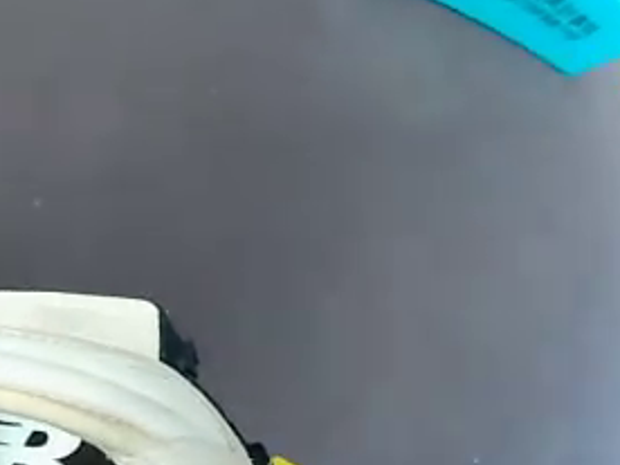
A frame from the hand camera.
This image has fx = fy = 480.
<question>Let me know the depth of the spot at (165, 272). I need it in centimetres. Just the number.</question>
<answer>23</answer>
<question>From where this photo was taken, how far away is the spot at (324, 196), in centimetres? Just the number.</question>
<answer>29</answer>
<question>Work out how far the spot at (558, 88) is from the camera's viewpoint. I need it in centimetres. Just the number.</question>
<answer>49</answer>
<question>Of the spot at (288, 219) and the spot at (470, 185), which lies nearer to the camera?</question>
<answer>spot at (288, 219)</answer>
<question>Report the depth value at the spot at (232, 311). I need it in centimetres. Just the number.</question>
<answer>25</answer>
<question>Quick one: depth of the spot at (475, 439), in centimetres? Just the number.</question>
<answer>34</answer>
